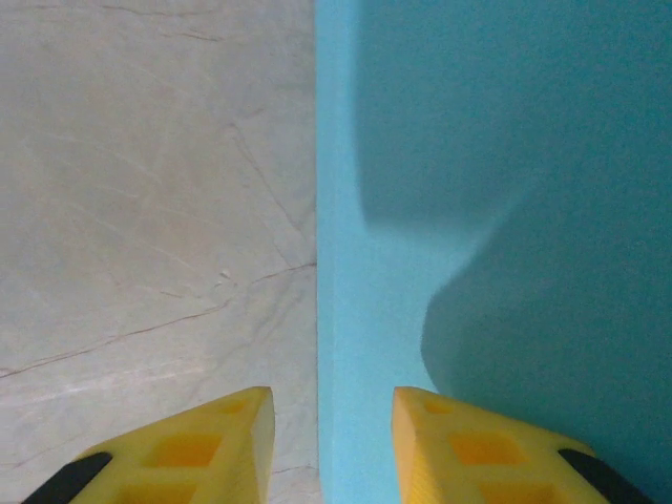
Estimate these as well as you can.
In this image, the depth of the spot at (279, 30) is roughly 4.9 inches.
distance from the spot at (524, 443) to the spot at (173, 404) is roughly 4.5 inches
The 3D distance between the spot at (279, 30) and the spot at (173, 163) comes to 2.1 inches.
